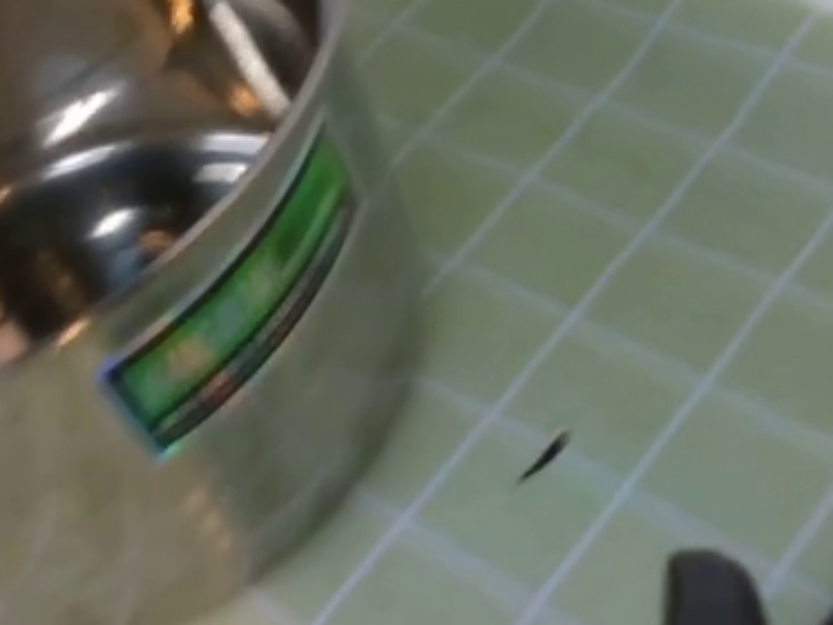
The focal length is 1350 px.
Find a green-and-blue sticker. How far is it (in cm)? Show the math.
Pixel: (186, 369)
Opposite edges: (135, 421), (349, 184)
Size in the image = sqrt((349 - 135)^2 + (421 - 184)^2) = 319 px
Actual size ≈ 8.0 cm
Distance = focal length * actual size / size in the image = 1350 * 8.0 / 319 = 33.9 cm
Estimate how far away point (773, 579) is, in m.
0.362
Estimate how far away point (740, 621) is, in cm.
10.1
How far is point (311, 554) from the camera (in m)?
0.393
